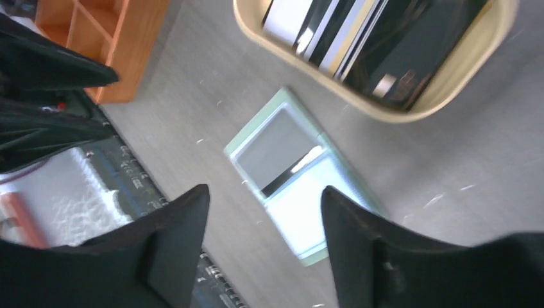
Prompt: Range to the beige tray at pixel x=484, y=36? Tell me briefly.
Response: 16.2 centimeters from the camera.

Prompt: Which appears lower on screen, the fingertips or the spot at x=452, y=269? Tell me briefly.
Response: In the picture, the spot at x=452, y=269 appears lower than the fingertips.

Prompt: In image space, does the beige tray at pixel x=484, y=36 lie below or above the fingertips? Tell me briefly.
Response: In the image, the beige tray at pixel x=484, y=36 is above the fingertips.

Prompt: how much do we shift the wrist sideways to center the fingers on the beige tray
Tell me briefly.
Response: Something like 13.1 centimeters right.

